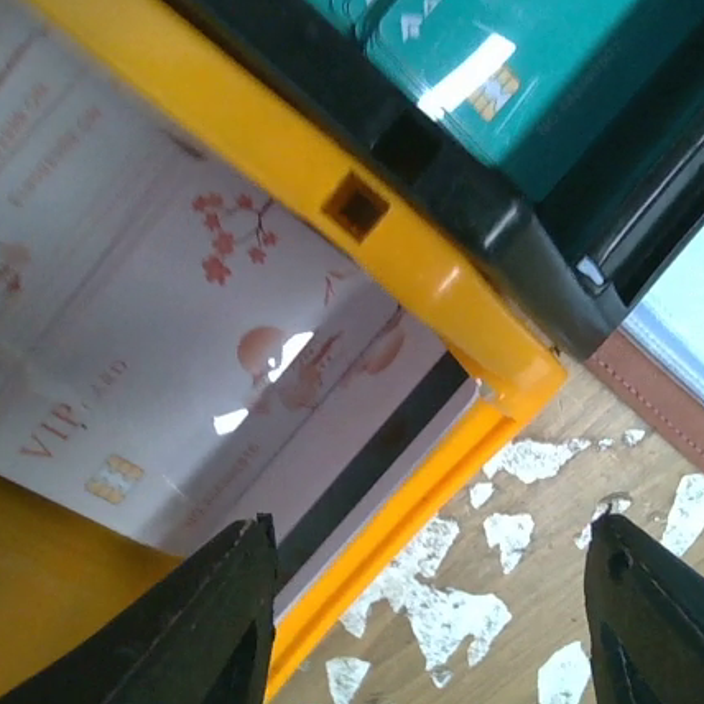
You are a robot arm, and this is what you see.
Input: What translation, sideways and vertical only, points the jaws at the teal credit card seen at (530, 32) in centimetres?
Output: 2.2 cm to the right; 6.9 cm up
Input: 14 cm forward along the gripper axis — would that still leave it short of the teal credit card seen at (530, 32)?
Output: nope
